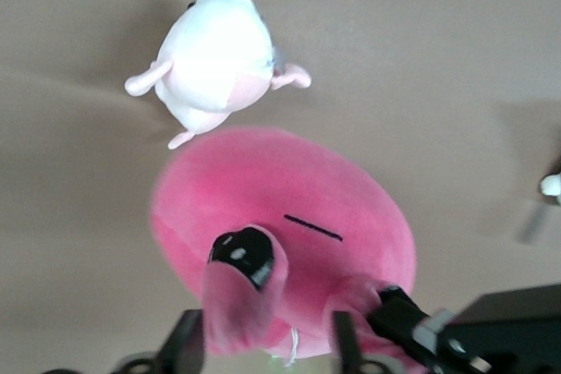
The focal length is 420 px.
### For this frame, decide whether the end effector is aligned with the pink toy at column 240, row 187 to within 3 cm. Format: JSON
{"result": false}

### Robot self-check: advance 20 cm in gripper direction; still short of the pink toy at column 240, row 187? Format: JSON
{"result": false}

